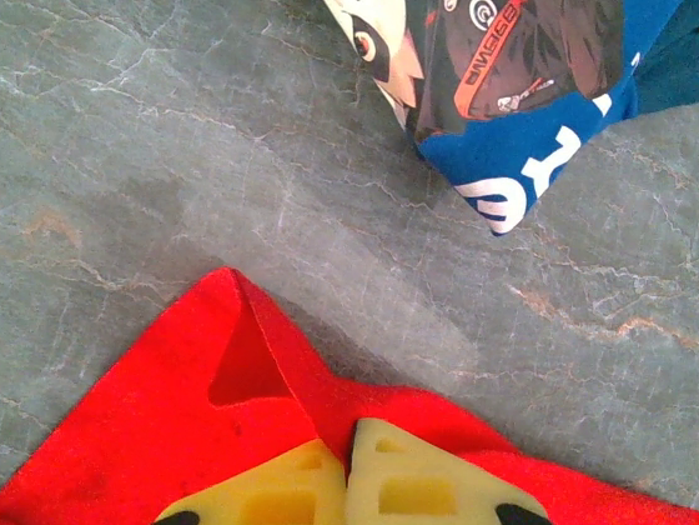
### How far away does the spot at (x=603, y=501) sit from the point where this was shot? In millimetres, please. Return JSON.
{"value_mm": 306}

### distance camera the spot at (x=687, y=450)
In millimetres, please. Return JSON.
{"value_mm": 342}

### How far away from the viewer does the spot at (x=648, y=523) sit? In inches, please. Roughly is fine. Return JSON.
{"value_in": 13}

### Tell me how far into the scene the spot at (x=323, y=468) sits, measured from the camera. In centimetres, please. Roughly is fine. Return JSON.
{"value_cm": 8}

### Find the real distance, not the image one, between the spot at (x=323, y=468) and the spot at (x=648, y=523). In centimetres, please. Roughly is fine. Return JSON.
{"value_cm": 35}

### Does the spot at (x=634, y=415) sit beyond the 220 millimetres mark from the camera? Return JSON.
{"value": true}

